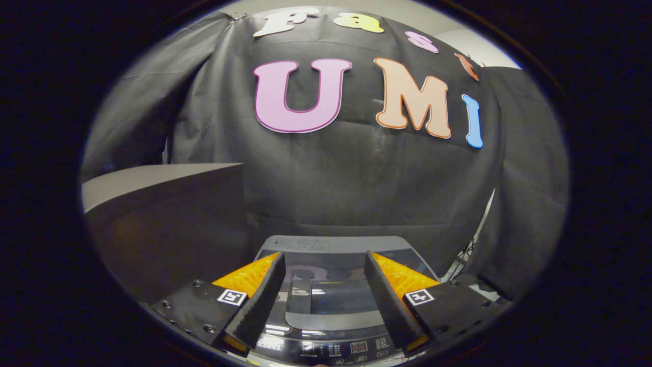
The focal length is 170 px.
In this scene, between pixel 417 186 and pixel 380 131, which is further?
pixel 417 186

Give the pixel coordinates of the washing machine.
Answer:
[326,311]

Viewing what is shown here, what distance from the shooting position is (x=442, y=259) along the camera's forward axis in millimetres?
644

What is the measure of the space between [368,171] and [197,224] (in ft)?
1.49

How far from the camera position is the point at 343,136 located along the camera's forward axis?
455 millimetres

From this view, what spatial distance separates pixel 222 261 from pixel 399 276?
0.781ft

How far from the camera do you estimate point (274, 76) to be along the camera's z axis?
15.02 inches

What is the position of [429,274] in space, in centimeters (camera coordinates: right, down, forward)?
(20.2, 19.5, 25.0)

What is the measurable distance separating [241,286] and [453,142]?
703mm

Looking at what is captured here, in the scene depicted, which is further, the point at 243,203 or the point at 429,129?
the point at 429,129

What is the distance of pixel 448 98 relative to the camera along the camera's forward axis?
0.42 m

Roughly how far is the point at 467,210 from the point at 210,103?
44.45 inches

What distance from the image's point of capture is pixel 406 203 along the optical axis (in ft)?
1.74

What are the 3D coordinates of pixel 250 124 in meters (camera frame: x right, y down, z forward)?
(-0.242, -0.230, 0.435)

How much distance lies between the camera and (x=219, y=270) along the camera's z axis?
17.5cm

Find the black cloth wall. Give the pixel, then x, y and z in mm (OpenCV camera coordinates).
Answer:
[356, 178], at (83, -39, 497)

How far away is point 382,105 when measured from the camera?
42.4 cm

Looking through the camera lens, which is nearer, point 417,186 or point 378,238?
point 378,238

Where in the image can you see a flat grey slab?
(153,178)

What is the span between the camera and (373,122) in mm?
442

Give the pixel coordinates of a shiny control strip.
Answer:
[351, 349]
